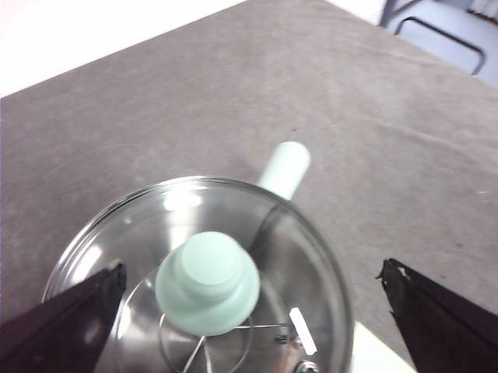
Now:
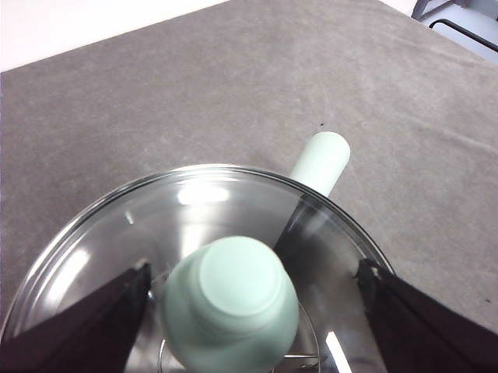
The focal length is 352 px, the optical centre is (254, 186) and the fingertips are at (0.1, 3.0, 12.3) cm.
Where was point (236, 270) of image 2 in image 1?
[208, 254]
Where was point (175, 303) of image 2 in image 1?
[166, 283]
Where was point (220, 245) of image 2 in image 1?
[196, 238]
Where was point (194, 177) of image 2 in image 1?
[177, 188]
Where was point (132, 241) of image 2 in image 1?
[131, 241]
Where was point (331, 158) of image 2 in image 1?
[291, 165]
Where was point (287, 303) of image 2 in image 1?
[246, 275]
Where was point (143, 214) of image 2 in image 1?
[138, 219]
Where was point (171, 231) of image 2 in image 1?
[161, 232]
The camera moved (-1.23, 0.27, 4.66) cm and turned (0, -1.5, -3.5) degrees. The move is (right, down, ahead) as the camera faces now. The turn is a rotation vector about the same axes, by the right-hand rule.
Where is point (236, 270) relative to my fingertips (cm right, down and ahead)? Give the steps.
Same point in image 1: (208, 254)
Lens distortion: small
Without the rotation = (208, 254) rotated by (0, 1.5, 3.5) degrees = (213, 251)
Parallax in x = 213 - 236 = -23 px
Pixels from centre = 213 - 254 = -41 px
Depth = (focal length * move right - pixels from centre * move ahead) / parallax = (352 * (-1.23) - (-41) * 4.66) / (-23) = (-432.96 - (-191.06)) / (-23) = -241.9 / (-23) = 10.5 cm
Right of the camera = (x - centre x) * depth / focal length = (236 - 254) * 10.5 / 352 = -0.5 cm
Down from the camera = (y - centre y) * depth / focal length = (270 - 186) * 10.5 / 352 = 2.5 cm
Offset = (right, down, depth) - fingertips = (-0.5, 2.5, 10.5) - (0.1, 3.0, 12.3) = (-0.6, -0.5, -1.8) cm
If I closed now, would that point be between the fingertips? maybe
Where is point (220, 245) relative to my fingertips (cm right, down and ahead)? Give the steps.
Same point in image 1: (196, 238)
Lens distortion: small
Without the rotation = (196, 238) rotated by (0, 1.5, 3.5) degrees = (202, 234)
Parallax in x = 202 - 220 = -18 px
Pixels from centre = 202 - 254 = -52 px
Depth = (focal length * move right - pixels from centre * move ahead) / parallax = (352 * (-1.23) - (-52) * 4.66) / (-18) = (-432.96 - (-242.32)) / (-18) = -190.64 / (-18) = 10.6 cm
Right of the camera = (x - centre x) * depth / focal length = (220 - 254) * 10.6 / 352 = -1.0 cm
Down from the camera = (y - centre y) * depth / focal length = (245 - 186) * 10.6 / 352 = 1.8 cm
Offset = (right, down, depth) - fingertips = (-1.0, 1.8, 10.6) - (0.1, 3.0, 12.3) = (-1.1, -1.2, -1.7) cm
If I closed now, would that point be between the fingertips? maybe
